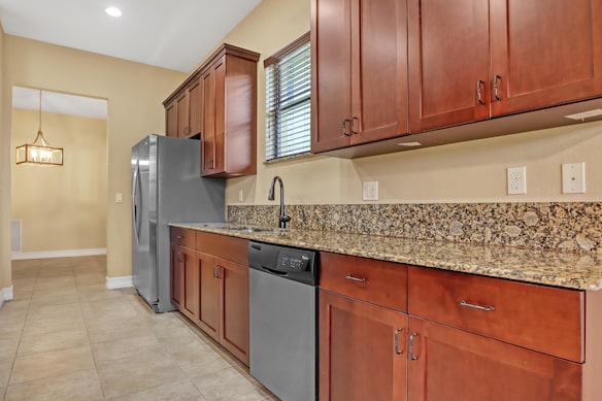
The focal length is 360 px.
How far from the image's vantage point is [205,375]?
223 cm

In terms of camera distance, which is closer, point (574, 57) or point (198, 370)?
point (574, 57)

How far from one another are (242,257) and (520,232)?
148 centimetres

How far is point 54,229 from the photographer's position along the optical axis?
7096 mm

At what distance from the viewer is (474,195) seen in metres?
1.67

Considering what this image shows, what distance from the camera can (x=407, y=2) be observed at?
157 cm

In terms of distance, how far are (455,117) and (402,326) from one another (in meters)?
0.81

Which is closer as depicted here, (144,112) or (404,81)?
(404,81)

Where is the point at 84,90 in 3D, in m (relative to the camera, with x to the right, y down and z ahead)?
(-2.68, -1.36, 4.45)

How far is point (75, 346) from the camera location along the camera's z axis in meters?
2.68

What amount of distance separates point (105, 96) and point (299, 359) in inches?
171

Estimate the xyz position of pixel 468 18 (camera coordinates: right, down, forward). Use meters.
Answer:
(0.62, -0.68, 1.36)

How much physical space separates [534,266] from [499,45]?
0.76 metres

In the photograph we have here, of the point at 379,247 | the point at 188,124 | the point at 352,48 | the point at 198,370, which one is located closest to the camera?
the point at 379,247

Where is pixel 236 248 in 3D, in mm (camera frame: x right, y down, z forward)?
(-412, 309, 2314)

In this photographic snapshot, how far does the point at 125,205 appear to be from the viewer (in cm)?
471

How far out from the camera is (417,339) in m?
1.19

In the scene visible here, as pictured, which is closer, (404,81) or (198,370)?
(404,81)

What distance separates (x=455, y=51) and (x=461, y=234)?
31.4 inches

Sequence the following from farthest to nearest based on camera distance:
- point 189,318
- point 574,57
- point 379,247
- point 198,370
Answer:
point 189,318 > point 198,370 > point 379,247 > point 574,57

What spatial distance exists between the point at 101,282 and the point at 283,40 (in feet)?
13.0

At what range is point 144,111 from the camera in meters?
4.85

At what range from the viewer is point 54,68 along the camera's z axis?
4.28m
